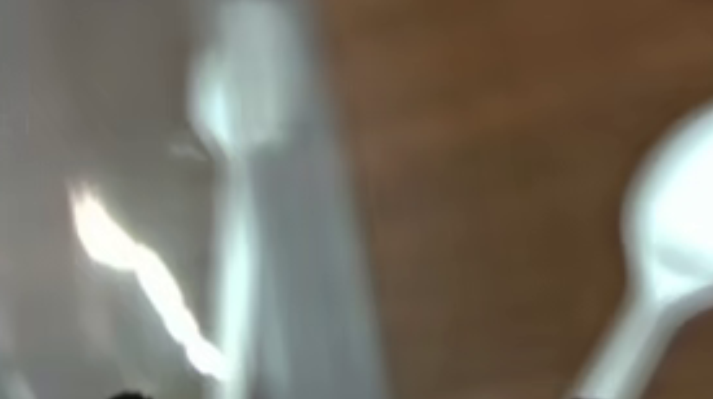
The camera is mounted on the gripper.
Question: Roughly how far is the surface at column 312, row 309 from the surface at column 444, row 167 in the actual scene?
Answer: approx. 2.8 in

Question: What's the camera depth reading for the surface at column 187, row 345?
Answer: approx. 12.8 in

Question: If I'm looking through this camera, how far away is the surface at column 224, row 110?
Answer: approx. 12.9 in

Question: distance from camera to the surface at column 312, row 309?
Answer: approx. 12.1 in

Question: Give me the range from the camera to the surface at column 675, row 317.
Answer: approx. 10.5 in

